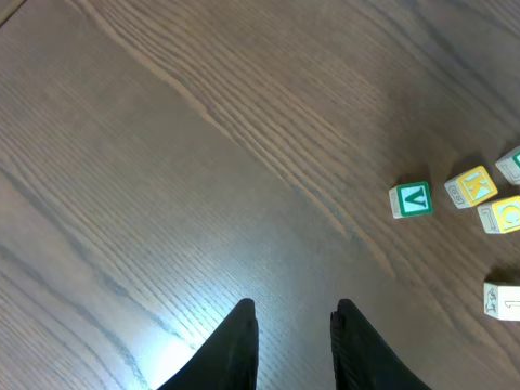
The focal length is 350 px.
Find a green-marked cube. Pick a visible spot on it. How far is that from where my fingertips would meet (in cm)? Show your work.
Where the fingertips would meet: at (288, 320), depth ~ 9.5 cm
Green-marked cube: at (411, 195), depth ~ 33.1 cm
Ahead = object depth - fingertip depth = 33.1 - 9.5 = 23.6 cm
Right of the fingertips ~ 11.3 cm
Down from the fingertips ~ -3.4 cm
Straight-line distance = sqrt(ahead**2 + right**2 + down**2) = sqrt(23.6**2 + 11.3**2 + (-3.4)**2) = 26.4 cm
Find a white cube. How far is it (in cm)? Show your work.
Position in the image: (507, 298)
Edge pixels: (506, 320), (508, 285)
Apparent span = sqrt((508 - 506)**2 + (320 - 285)**2) = 35 px
Actual span ~ 3.1 cm
Distance from the camera = focal length * actual span / apparent span = 350 * 3.1 / 35 = 31.0 cm
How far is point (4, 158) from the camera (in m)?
0.381
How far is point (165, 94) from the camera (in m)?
0.382
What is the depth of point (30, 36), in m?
0.396
